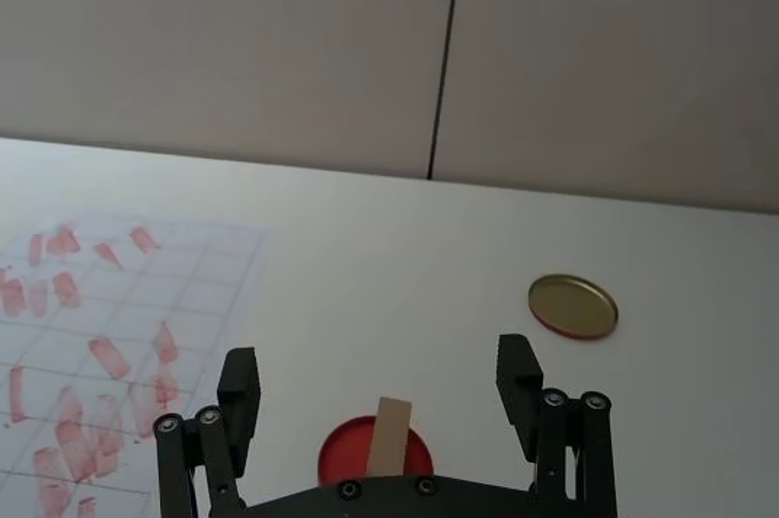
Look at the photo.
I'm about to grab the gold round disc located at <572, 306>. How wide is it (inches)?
2.6 inches

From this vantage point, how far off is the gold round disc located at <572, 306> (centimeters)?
43.6 centimeters

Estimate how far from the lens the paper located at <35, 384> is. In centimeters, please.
35.7 centimeters

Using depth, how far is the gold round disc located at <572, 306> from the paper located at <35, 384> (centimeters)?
37.6 centimeters

